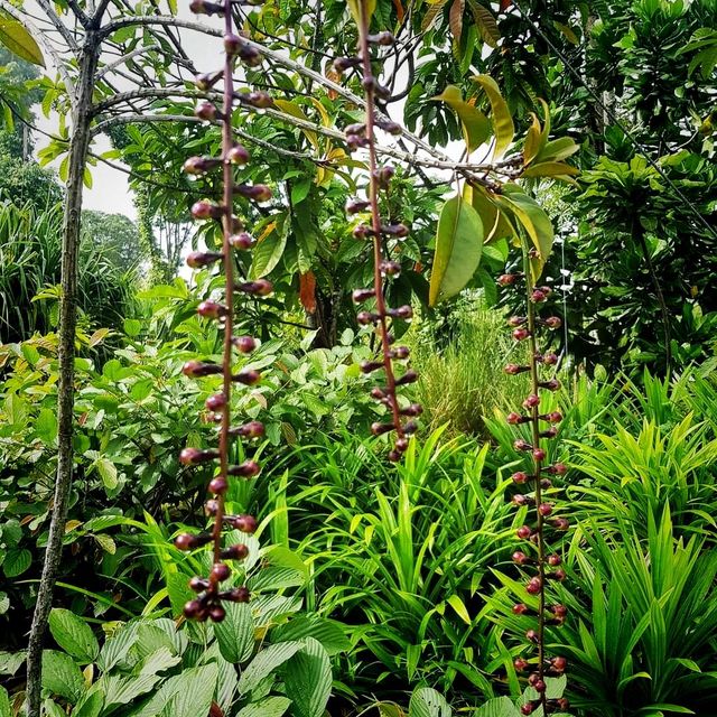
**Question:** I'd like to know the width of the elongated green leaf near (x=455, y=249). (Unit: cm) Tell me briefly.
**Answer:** Side to side, the width of the elongated green leaf near (x=455, y=249) is about 5.3 centimetres.

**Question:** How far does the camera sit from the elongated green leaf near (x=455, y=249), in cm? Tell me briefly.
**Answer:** Along the camera's viewing axis, the elongated green leaf near (x=455, y=249) is 95.8 centimetres out.

